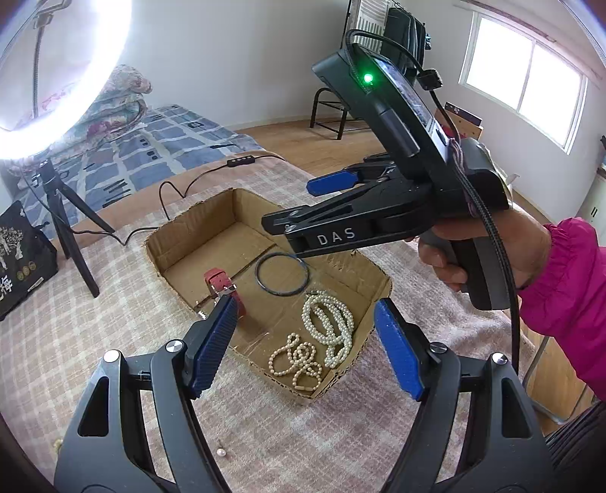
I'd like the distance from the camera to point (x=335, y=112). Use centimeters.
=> around 212.7 cm
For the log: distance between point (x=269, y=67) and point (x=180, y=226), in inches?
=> around 67.8 in
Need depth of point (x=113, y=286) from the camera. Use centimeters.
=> around 24.3 cm
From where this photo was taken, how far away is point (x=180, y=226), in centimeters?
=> around 27.9 cm
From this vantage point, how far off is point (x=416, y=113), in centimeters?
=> around 8.6 cm
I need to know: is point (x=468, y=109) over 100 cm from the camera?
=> yes
